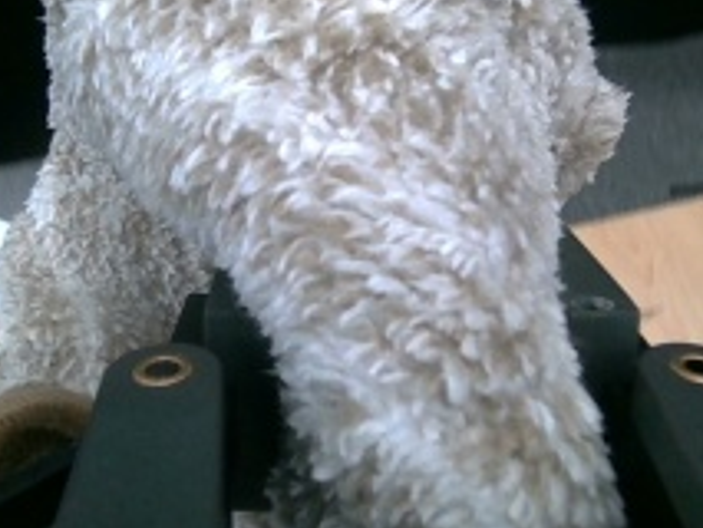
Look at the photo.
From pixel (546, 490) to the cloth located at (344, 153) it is 38 millimetres.
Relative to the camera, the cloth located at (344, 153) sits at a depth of 76 millimetres.
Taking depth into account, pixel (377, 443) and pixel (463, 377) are 10 millimetres apart.
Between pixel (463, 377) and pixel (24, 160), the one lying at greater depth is pixel (24, 160).
